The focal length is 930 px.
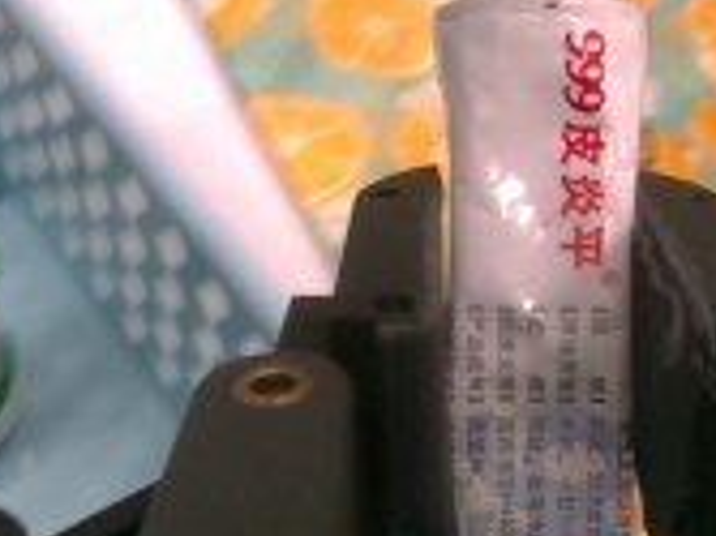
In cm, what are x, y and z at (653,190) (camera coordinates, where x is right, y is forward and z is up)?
(3.4, 10.4, 0.9)

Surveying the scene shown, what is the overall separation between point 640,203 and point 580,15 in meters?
0.022

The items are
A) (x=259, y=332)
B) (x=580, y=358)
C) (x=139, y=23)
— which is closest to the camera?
(x=580, y=358)

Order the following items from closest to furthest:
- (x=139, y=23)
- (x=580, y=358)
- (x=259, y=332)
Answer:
1. (x=580, y=358)
2. (x=259, y=332)
3. (x=139, y=23)

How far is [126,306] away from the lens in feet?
0.760

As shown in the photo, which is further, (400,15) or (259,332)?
(400,15)

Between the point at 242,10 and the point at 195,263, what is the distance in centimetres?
16.3

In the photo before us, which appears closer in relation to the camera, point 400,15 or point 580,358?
point 580,358

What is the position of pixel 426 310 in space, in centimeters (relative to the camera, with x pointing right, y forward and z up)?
(0.7, 8.6, -0.4)

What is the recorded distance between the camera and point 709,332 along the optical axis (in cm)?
7.8

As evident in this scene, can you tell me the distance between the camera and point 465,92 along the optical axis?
9.8cm

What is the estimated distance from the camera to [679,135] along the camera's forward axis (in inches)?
13.01

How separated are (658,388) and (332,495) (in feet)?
0.127

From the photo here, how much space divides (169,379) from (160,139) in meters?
0.095

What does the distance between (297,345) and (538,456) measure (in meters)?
0.028

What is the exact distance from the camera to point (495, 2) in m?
0.097

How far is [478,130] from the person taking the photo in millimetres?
97

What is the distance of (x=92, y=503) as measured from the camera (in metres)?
0.227

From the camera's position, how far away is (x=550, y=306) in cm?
9.6

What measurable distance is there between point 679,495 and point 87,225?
177mm

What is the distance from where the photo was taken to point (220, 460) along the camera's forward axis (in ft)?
0.231

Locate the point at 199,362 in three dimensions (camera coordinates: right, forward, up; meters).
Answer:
(-0.034, 0.210, -0.021)
